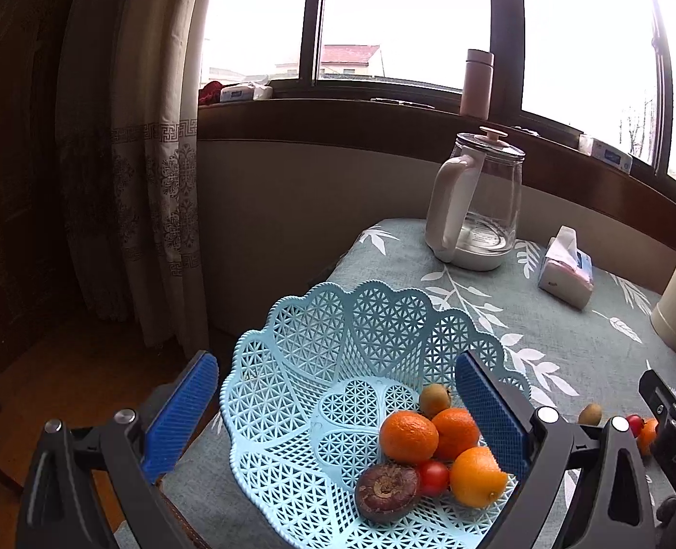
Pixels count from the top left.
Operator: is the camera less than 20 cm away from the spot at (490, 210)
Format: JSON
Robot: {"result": false}
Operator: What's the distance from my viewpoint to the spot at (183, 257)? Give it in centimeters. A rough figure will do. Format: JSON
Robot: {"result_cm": 82}
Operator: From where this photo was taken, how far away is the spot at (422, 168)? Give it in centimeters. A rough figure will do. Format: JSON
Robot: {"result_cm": 60}
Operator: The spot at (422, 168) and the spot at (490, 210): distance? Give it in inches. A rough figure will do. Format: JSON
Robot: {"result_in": 10}
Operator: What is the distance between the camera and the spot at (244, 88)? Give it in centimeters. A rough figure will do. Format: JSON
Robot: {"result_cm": 66}
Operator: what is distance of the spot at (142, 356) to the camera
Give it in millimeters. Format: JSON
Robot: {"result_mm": 1033}
